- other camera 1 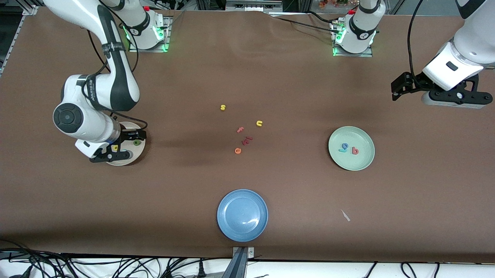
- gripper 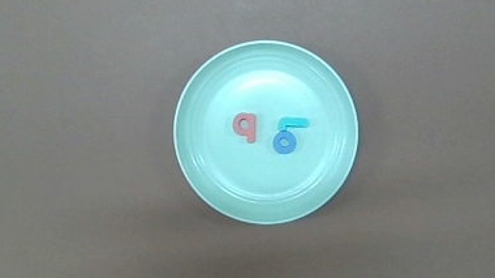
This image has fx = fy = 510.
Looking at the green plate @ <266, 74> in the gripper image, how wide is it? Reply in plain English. I'd say 196 millimetres.
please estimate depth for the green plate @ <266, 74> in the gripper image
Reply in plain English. Around 552 millimetres.
